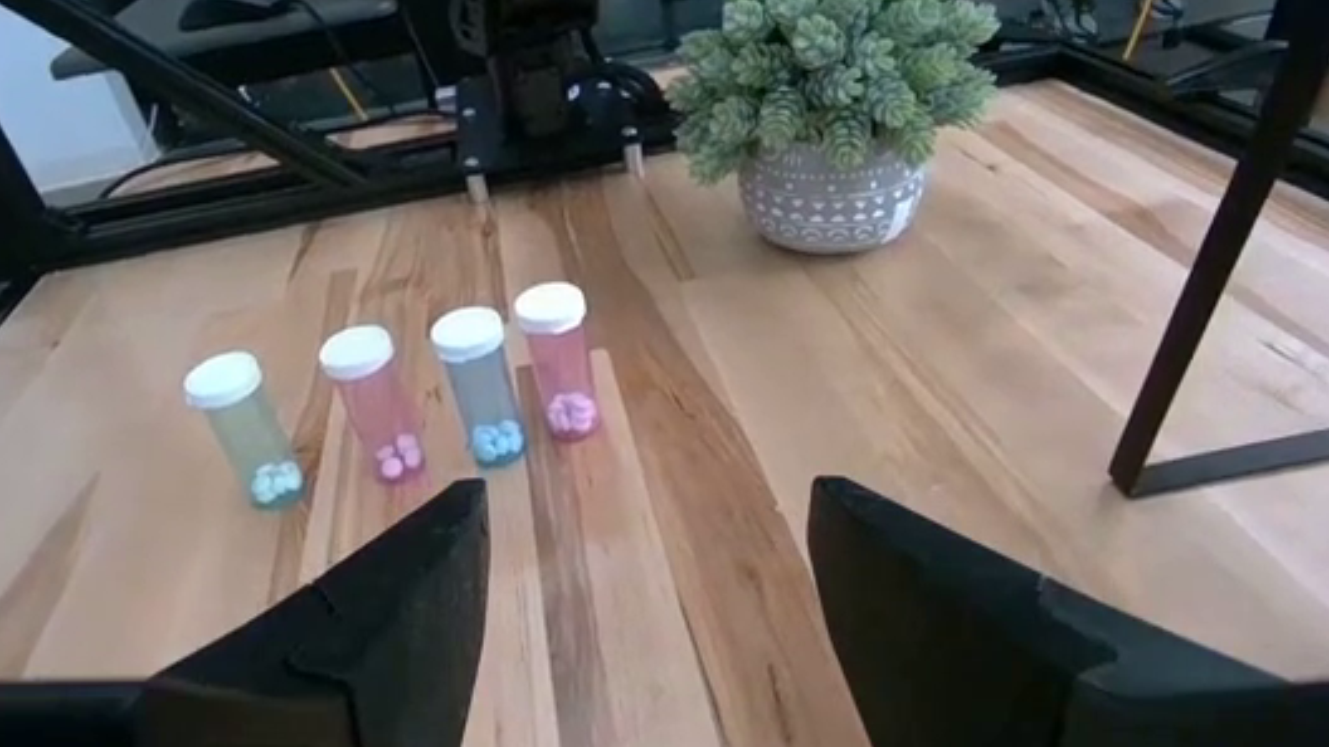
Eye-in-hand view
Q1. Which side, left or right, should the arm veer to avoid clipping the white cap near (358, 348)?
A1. right

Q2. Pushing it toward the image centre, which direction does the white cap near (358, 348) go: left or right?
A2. right

